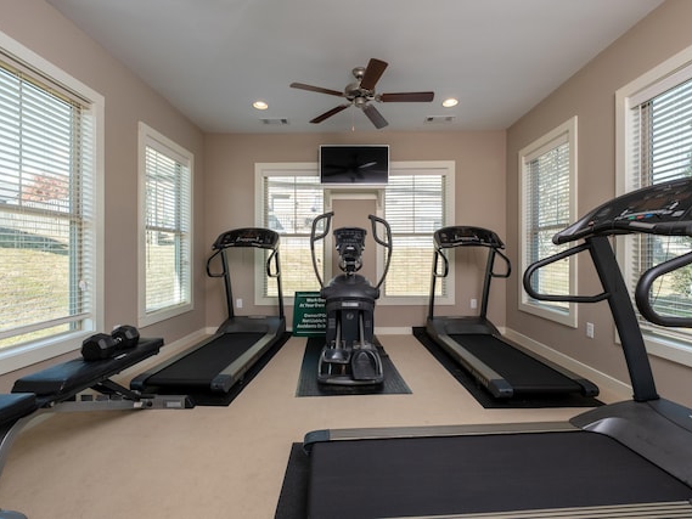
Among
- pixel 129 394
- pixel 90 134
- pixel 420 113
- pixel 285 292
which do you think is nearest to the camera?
pixel 129 394

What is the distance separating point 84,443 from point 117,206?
1933mm

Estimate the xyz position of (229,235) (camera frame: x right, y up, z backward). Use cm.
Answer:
(-148, 31, -395)

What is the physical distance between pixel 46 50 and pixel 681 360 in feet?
15.9

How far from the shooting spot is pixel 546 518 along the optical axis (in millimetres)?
1117

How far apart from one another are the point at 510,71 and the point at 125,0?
128 inches

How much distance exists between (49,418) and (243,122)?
11.7 ft

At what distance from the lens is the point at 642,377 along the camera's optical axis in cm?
168

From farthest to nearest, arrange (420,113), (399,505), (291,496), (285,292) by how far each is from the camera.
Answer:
(285,292)
(420,113)
(291,496)
(399,505)

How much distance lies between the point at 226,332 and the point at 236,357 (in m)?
1.04

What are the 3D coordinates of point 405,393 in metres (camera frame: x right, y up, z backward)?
(0.49, -1.11, -2.58)

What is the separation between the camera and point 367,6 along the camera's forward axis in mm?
2224

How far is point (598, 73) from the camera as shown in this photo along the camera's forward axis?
276cm

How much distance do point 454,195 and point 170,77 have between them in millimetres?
3650

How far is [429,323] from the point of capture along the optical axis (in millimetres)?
4056

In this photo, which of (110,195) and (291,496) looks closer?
(291,496)

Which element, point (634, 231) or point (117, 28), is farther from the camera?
point (117, 28)

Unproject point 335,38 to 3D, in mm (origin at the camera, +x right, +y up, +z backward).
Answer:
(-90, 1810, -2546)

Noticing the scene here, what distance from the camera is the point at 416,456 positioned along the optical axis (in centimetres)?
152

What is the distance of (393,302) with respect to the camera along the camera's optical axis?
175 inches

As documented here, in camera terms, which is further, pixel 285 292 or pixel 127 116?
pixel 285 292

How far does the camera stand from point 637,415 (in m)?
1.62

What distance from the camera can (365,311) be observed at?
308cm
